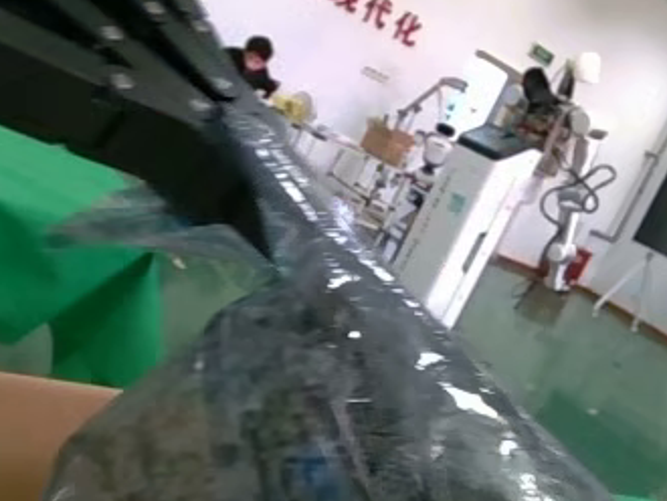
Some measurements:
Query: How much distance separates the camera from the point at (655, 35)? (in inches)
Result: 361.7in
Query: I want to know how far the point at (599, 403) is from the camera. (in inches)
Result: 206.6in
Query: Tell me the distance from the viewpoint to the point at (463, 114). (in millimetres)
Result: 8375mm
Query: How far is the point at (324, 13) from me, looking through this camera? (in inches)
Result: 287.9in
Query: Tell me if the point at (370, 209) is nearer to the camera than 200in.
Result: No
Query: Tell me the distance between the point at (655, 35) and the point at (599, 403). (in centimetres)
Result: 568.0cm
